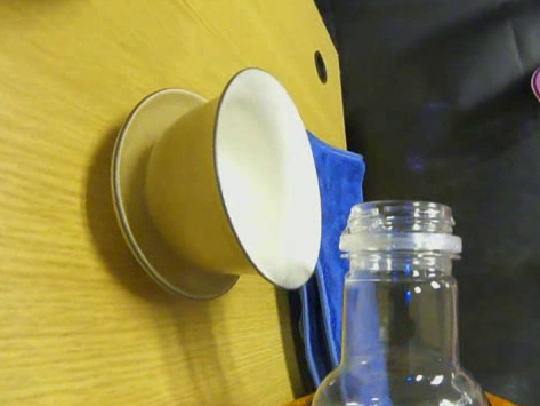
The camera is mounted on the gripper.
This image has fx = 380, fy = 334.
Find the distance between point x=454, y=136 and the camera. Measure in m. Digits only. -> 0.509
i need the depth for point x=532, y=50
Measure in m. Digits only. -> 0.485
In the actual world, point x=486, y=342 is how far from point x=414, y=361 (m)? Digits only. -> 0.418
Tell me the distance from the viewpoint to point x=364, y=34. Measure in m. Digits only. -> 0.678
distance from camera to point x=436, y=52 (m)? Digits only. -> 0.582
